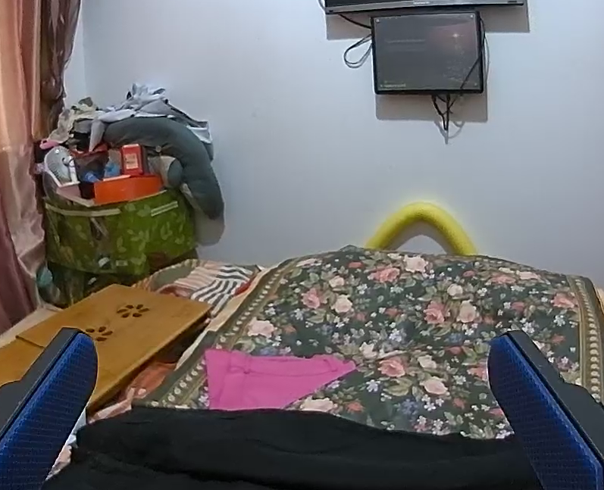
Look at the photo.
1. Roughly how far is the spot at pixel (113, 77) from the spot at pixel (567, 145) in the actual scene (metres)? Format: JSON
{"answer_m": 2.04}
2. Say which is more distant from the camera: the spot at pixel (113, 77) or the spot at pixel (567, 145). Format: JSON
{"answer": "spot at pixel (113, 77)"}
3. How far away from the viewer does the spot at pixel (344, 238) sit (metres)? Format: JSON
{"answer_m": 1.87}
4. what is distance of the spot at pixel (406, 245) to the camera
Measure in metres. Format: JSON
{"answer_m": 1.76}
